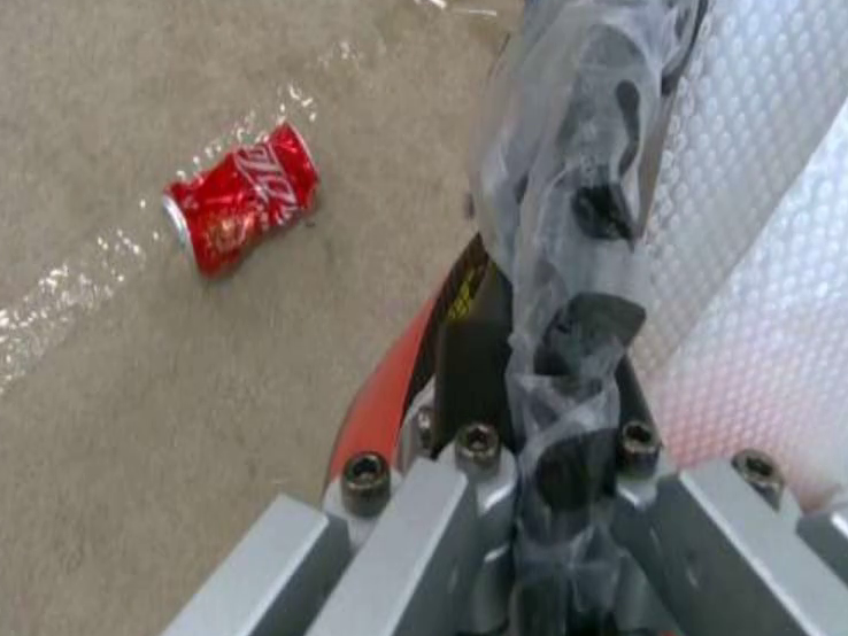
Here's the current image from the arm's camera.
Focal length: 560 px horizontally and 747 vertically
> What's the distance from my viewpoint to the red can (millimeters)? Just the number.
487
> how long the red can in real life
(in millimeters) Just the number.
118
